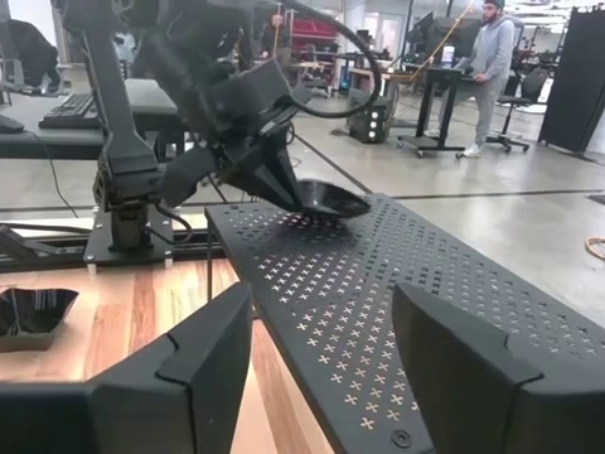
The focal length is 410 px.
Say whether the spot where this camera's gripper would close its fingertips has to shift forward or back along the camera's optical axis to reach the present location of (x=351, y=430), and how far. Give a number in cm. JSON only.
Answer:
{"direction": "forward", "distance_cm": 9.7}

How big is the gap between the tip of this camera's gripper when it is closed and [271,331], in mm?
176

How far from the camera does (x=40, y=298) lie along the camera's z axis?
472mm

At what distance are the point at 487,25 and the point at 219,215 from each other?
4.662 metres

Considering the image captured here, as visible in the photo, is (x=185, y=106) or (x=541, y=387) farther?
(x=185, y=106)

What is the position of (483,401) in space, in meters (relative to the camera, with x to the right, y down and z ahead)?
(0.029, 0.028, 0.068)

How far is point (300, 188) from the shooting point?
46.0 centimetres

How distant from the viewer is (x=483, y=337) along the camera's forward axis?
7.5 cm

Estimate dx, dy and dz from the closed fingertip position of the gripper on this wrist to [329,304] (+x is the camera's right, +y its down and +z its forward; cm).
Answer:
(1.4, 3.8, 19.4)

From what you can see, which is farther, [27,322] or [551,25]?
[551,25]

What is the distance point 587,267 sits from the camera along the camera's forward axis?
2828 millimetres

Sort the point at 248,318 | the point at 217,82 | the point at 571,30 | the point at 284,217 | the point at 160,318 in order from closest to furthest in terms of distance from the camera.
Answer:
the point at 248,318, the point at 217,82, the point at 284,217, the point at 160,318, the point at 571,30

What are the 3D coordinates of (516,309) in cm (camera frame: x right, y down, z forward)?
(16.3, 6.3, 32.1)

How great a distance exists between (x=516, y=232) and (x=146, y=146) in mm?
3287

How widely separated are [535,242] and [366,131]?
103.31 inches

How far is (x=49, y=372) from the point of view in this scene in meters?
0.406

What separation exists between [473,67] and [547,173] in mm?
1489

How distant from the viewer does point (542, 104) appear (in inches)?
222.51

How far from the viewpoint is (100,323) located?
1.581 ft

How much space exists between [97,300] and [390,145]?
5.068 meters

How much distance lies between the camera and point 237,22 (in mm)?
337

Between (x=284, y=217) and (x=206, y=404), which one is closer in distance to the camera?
(x=206, y=404)

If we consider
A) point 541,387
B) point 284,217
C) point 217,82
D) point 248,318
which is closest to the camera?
point 541,387

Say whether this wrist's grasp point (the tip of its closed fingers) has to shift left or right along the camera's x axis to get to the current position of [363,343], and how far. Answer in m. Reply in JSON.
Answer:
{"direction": "right", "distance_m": 0.034}

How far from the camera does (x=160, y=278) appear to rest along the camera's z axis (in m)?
0.586

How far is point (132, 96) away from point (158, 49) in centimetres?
70.8

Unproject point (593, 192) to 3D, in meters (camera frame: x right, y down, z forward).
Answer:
(2.951, -0.352, 4.291)
